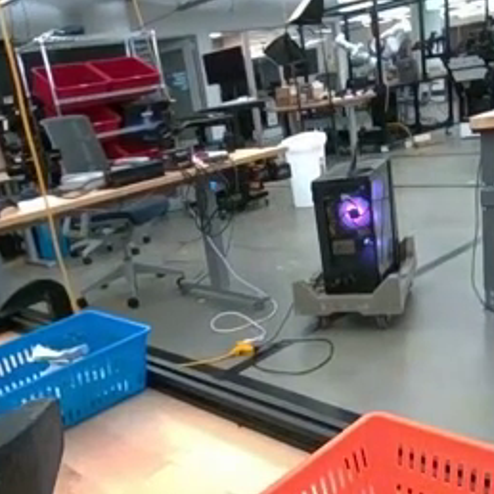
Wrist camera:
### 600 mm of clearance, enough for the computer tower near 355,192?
yes

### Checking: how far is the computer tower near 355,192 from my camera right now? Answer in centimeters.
237.3 cm

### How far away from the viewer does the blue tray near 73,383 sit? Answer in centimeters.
50.4 cm

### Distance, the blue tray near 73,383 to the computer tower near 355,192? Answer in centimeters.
203.7 cm

